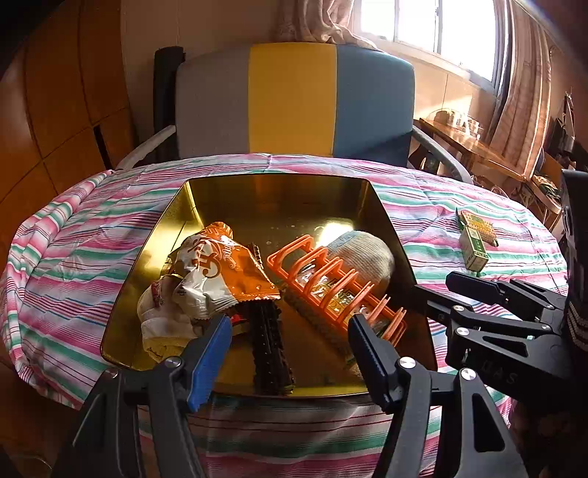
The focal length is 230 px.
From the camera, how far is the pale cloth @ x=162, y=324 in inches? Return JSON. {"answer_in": 6.6}
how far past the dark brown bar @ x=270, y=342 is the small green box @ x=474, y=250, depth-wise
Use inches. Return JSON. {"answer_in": 3.3}
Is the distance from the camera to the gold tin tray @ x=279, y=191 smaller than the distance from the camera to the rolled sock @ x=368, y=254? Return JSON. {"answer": false}
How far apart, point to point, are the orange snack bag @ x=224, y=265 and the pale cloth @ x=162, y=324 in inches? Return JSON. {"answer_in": 3.1}
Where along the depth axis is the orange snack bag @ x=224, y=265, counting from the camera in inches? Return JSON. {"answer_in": 7.3}
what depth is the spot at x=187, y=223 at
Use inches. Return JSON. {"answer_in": 12.2}
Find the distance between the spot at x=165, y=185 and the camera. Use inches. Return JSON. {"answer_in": 15.8}
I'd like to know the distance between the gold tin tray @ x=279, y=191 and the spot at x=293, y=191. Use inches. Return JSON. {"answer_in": 0.8}
